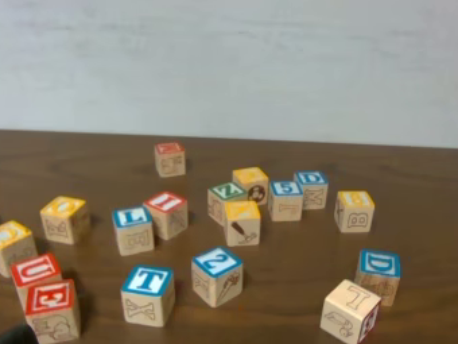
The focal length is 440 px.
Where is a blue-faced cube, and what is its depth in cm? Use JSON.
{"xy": [147, 289], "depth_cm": 30.7}
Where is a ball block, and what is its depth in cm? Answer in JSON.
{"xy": [354, 203], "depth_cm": 42.4}
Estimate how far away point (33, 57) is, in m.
0.561
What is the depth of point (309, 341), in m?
0.314
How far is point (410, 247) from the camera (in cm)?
42.0
